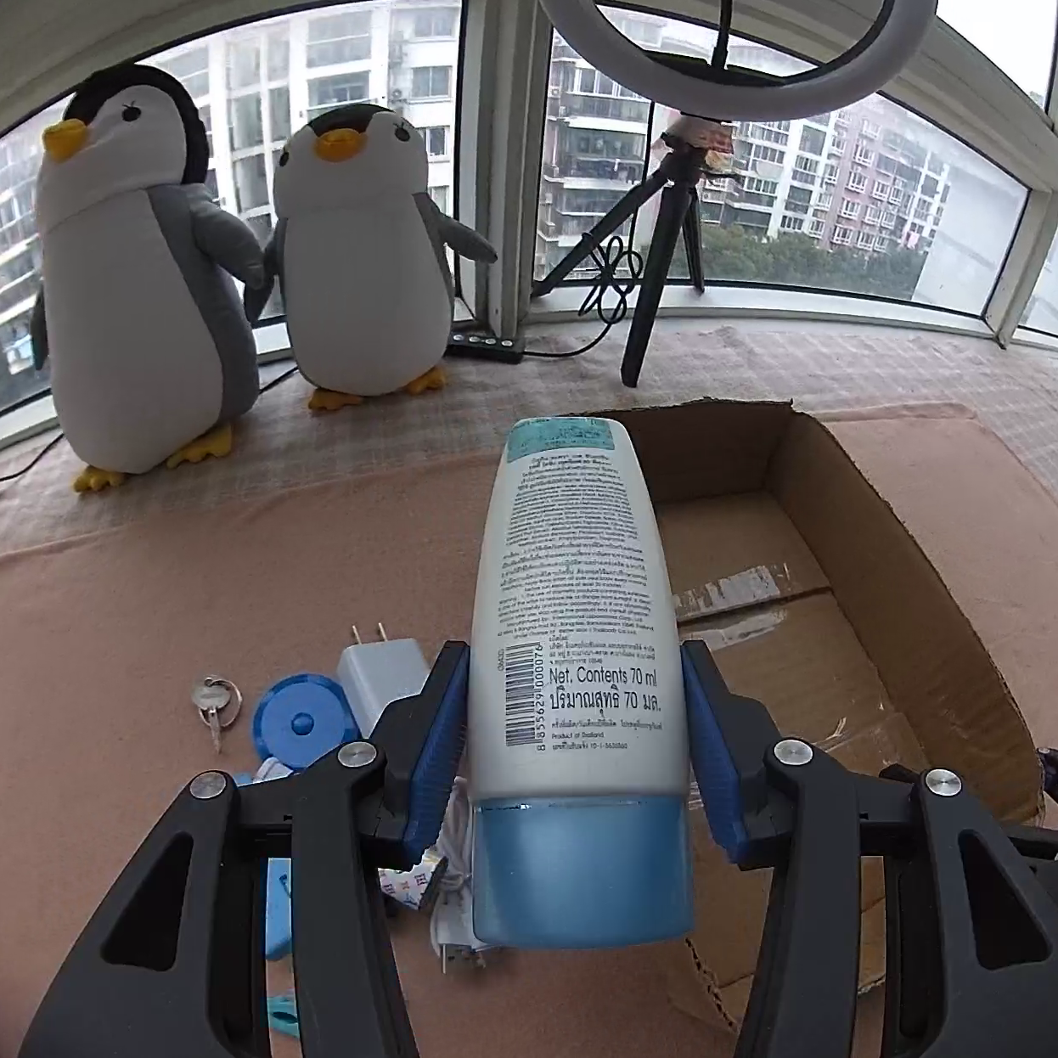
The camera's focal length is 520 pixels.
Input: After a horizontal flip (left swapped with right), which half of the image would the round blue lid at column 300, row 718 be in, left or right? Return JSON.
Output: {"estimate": "right"}
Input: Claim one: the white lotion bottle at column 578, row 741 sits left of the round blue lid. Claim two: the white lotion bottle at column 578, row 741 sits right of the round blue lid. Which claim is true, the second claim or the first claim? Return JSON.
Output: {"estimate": "the second claim"}
